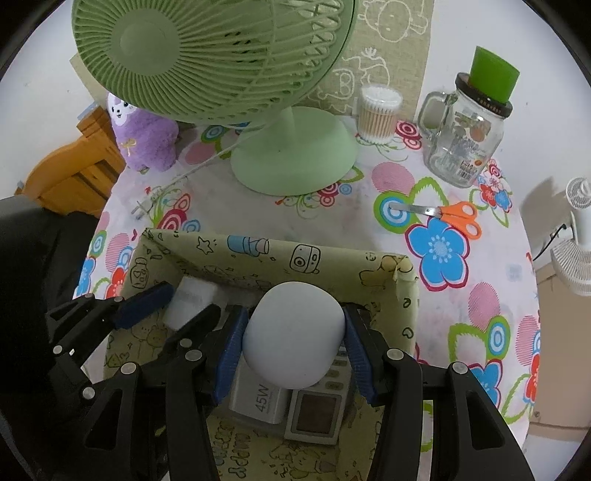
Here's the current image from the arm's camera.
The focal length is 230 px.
- the spot at (x=174, y=209) depth from viewpoint: 0.277 m.
- the grey remote seen at (x=314, y=411) distance to camera: 0.148 m.
- the spot at (x=234, y=220) range from camera: 0.257 m.
- far object the spot at (x=270, y=388) vs the spot at (x=305, y=362): The spot at (x=270, y=388).
- camera depth of the spot at (x=286, y=302): 0.110 m.
- the spot at (x=380, y=258) distance from viewpoint: 0.115 m.
- depth of the spot at (x=154, y=152): 0.282 m.
